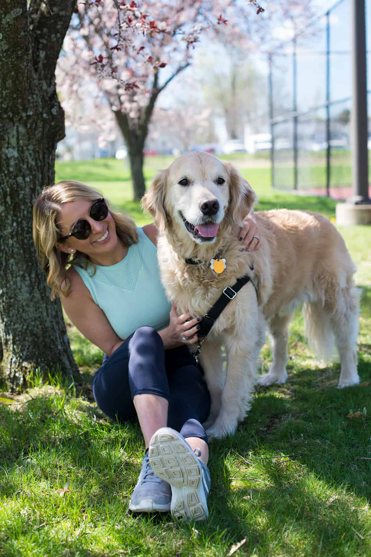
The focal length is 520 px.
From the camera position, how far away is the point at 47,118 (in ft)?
11.0

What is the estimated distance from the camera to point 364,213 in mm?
10148

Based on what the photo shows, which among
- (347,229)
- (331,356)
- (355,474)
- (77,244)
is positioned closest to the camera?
(355,474)

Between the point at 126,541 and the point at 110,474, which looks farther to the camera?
the point at 110,474

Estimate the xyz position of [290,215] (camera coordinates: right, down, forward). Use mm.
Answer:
(763, -459, 3785)

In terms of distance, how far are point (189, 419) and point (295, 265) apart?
153 centimetres

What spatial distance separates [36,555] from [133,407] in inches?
41.2

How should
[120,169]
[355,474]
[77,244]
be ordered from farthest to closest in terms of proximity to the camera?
1. [120,169]
2. [77,244]
3. [355,474]

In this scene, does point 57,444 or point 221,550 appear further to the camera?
point 57,444

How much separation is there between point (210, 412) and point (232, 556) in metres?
1.31

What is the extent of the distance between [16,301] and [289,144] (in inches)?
563

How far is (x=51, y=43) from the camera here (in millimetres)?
3312

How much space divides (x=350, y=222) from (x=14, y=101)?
27.2ft

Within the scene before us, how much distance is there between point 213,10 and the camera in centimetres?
1263

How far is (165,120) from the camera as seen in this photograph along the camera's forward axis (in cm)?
3123

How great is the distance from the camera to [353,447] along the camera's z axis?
271 cm

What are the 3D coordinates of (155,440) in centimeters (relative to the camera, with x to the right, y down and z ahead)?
(-12, 63, 202)

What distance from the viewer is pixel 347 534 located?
2010 millimetres

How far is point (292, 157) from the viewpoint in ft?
53.3

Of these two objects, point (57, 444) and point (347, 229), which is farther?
point (347, 229)

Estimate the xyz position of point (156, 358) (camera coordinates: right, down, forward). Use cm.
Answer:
(-14, 40, 257)

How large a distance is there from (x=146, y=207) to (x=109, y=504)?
1.69 meters

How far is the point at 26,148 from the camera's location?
3.33 meters
